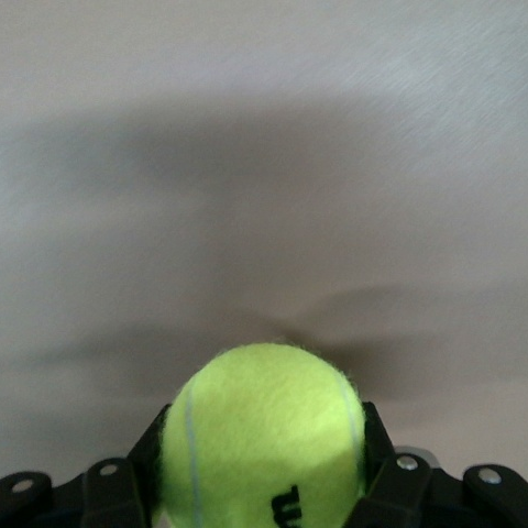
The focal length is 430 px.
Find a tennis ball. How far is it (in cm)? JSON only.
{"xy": [262, 439], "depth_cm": 11.5}
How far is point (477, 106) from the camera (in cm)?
14.2
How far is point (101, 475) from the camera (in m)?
0.11
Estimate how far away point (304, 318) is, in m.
0.17
